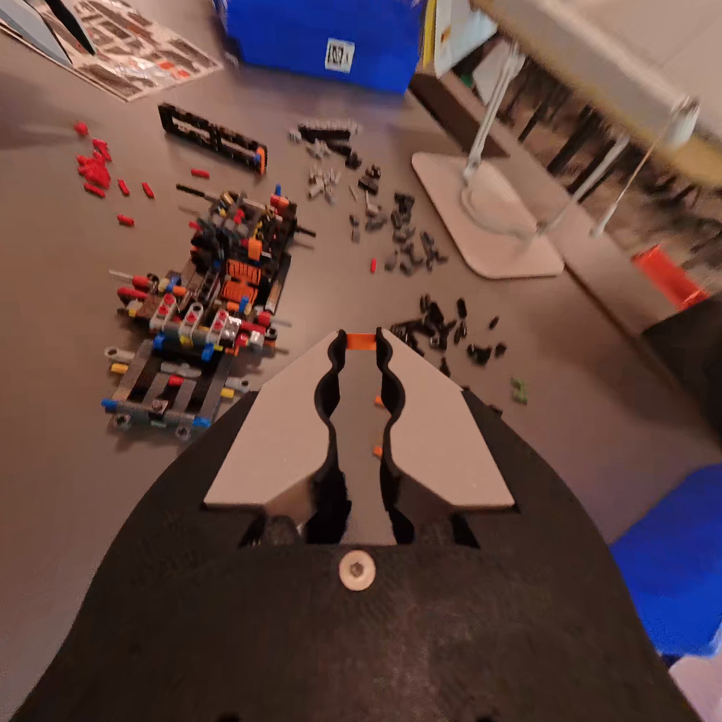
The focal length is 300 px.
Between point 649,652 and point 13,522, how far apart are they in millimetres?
243

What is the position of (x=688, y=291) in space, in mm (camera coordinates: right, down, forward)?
(1800, -384, 1666)

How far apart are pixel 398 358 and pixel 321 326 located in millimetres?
158

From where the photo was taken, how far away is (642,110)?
240 millimetres

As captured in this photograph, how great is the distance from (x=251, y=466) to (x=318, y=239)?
27.7 centimetres

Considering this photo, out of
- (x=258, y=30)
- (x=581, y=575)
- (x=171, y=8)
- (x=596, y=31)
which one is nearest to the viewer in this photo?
(x=581, y=575)

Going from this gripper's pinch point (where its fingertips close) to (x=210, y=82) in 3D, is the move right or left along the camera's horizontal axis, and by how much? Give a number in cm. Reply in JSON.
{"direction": "left", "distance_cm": 18.4}

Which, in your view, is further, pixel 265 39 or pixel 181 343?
pixel 265 39

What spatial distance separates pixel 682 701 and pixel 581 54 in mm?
392

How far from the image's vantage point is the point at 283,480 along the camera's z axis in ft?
0.22

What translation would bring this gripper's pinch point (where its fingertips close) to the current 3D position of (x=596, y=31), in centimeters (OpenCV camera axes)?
(18.8, -24.9, 9.0)

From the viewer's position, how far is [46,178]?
0.799ft

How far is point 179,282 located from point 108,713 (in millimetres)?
222

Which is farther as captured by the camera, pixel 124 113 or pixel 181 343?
pixel 124 113

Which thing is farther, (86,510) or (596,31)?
(596,31)

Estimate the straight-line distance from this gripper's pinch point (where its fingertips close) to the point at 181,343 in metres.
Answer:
0.12

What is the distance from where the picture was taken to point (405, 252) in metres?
0.33

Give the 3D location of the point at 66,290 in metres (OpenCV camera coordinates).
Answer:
(-0.203, -0.048, 0.209)

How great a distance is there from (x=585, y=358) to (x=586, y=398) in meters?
0.05

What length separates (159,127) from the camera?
0.31 meters

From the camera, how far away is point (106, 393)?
0.619 feet

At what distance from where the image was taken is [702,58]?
0.748 feet

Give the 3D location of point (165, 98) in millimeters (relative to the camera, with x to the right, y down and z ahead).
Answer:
(-214, -287, 331)

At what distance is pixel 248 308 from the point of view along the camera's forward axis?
0.704ft

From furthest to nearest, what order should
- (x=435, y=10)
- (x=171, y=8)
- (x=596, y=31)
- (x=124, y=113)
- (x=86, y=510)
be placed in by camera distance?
(x=171, y=8) > (x=435, y=10) > (x=124, y=113) > (x=596, y=31) > (x=86, y=510)

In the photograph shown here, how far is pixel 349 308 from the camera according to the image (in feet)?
0.91

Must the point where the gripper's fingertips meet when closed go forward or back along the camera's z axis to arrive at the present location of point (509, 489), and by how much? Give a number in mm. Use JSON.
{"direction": "back", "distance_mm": 86}
